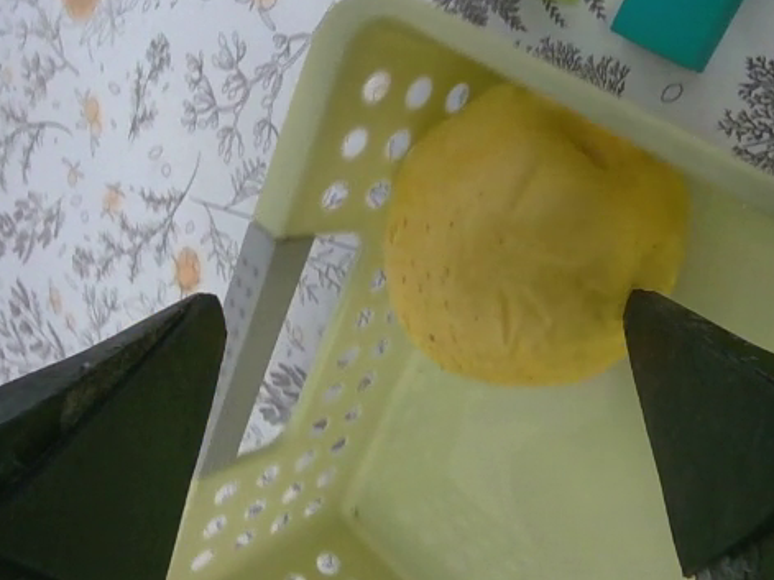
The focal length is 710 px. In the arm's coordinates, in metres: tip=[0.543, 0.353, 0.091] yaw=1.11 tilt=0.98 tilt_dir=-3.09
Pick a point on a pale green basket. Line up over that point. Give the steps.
Pale green basket: at (452, 493)
Going straight down, the gripper lands at: (454, 302)
Offset right in the image ≈ -0.048 m
Offset up in the image ≈ -0.084 m
Image right, in the arm's axes = (cos(yaw), sin(yaw)) = (cos(1.11), sin(1.11)) = (0.445, 0.896)
Image up, in the arm's axes = (-sin(yaw), cos(yaw)) = (-0.896, 0.445)
Move = offset right · image right + offset up · image up = -0.048 · (0.445, 0.896) + (-0.084) · (-0.896, 0.445) = (0.054, -0.080) m
Goal = tip + move = (0.543, 0.353) + (0.054, -0.080) = (0.597, 0.273) m
Distance to move = √(0.054² + (-0.080)²) = 0.097 m
Lined up to begin with (within 0.02 m)? 0.097 ≥ 0.02, so no
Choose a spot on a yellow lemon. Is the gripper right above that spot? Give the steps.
Yellow lemon: at (539, 207)
Going straight down, the gripper lands at: (454, 302)
Offset right in the image ≈ 0.020 m
Offset up in the image ≈ 0.021 m
Image right, in the arm's axes = (cos(yaw), sin(yaw)) = (cos(1.11), sin(1.11)) = (0.445, 0.896)
Image up, in the arm's axes = (-sin(yaw), cos(yaw)) = (-0.896, 0.445)
Move = offset right · image right + offset up · image up = 0.020 · (0.445, 0.896) + 0.021 · (-0.896, 0.445) = (-0.010, 0.027) m
Goal = tip + move = (0.543, 0.353) + (-0.010, 0.027) = (0.533, 0.380) m
Distance to move = √((-0.010)² + 0.027²) = 0.029 m
Lined up (within 0.02 m)? 0.029 ≥ 0.02, so no
